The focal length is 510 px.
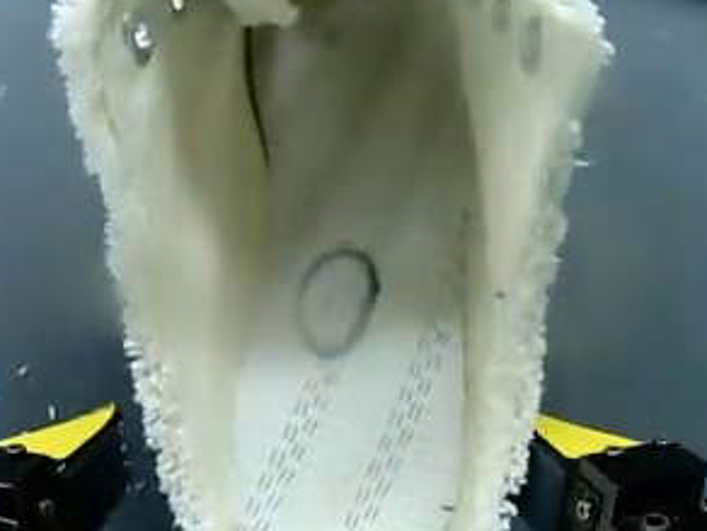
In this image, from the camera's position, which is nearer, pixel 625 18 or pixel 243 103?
pixel 243 103

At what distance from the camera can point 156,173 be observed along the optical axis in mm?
92

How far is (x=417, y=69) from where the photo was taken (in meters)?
0.177

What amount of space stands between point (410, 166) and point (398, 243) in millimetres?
28

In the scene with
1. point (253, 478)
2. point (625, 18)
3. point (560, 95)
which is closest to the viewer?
point (560, 95)

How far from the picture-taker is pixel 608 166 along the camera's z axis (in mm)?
180

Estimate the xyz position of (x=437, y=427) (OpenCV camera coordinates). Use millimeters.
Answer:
(23, 44, 133)

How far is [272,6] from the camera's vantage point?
11.3 centimetres

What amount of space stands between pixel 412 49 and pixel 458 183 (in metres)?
0.059

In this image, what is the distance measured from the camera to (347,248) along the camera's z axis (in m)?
0.152

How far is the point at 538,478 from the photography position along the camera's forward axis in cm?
9.3

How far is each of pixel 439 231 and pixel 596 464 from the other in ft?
0.295

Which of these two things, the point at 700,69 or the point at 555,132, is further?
the point at 700,69

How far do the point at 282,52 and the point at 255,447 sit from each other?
0.139 meters

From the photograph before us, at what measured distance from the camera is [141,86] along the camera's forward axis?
0.279 ft

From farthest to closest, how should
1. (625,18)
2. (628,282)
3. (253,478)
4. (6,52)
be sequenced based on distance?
(625,18)
(6,52)
(628,282)
(253,478)

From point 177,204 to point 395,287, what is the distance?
0.069 meters

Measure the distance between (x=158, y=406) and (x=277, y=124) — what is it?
10.8 cm

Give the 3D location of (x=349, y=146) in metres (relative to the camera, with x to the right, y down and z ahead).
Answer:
(-0.001, -0.039, 0.165)

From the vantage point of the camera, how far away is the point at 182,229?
0.106 meters

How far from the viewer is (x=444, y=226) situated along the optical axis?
15.4cm

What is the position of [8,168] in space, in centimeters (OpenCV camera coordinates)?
(-13.8, -3.8, 16.9)
